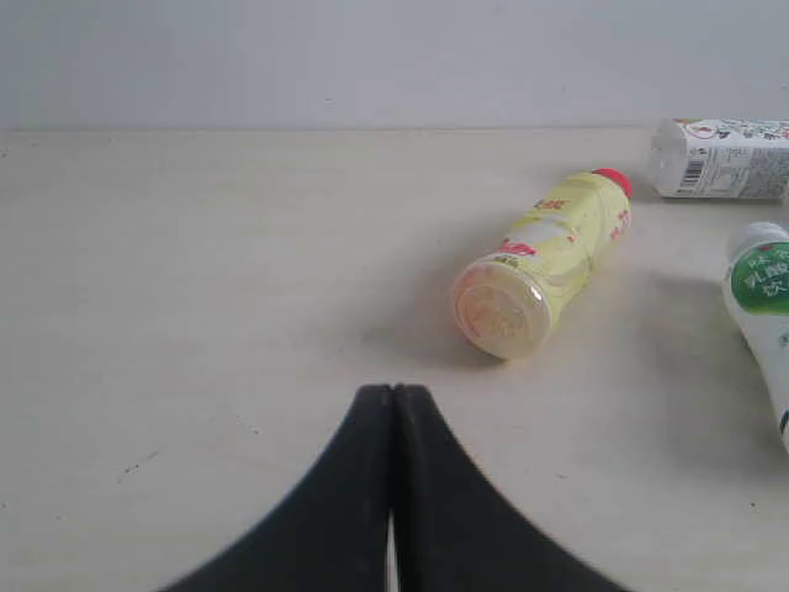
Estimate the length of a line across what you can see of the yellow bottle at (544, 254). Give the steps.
Actual size ≈ 5.6 cm
Edge pixels: (515, 223), (578, 291)
Apparent size = √((578 - 515)² + (291 - 223)²) = 93 px
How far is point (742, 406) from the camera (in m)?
0.346
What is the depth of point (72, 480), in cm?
29.8
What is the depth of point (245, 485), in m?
0.298
